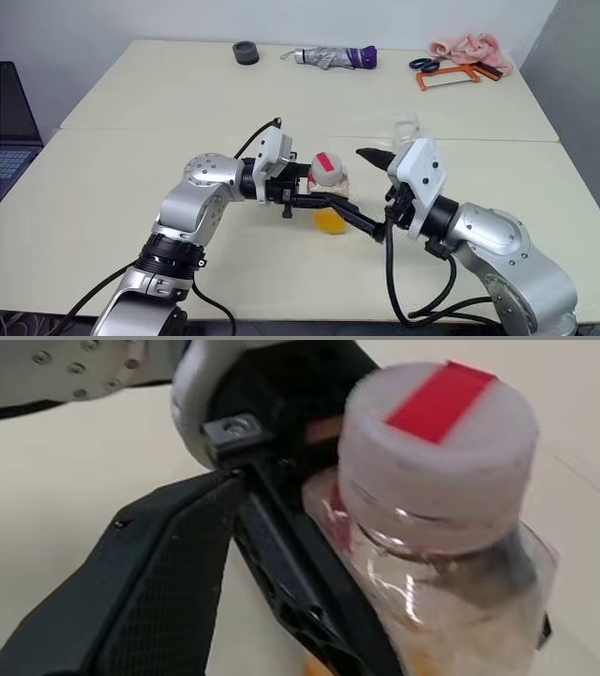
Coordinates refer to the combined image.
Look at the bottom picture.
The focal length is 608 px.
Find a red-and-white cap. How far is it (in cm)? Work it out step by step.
Pixel: (438, 433)
Edges: (340, 439), (530, 474)
Apparent size = √((530 - 340)² + (474 - 439)²) = 193 px
Physical size ≈ 3.8 cm
Distance from the camera = focal length × physical size / apparent size = 608 × 3.8 / 193 = 12.0 cm
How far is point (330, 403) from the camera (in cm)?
17.3
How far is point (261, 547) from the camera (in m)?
0.143
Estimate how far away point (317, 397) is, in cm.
17.4
